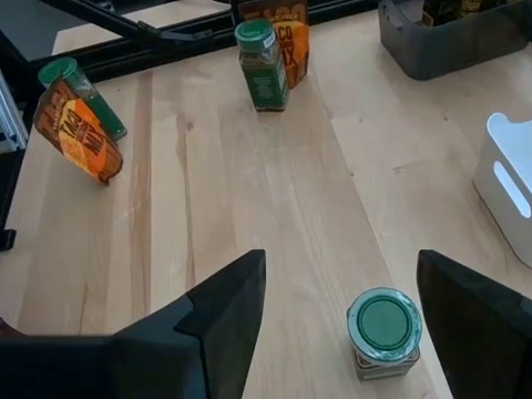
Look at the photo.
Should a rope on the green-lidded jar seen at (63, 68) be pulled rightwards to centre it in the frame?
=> yes
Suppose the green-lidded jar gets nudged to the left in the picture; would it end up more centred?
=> no
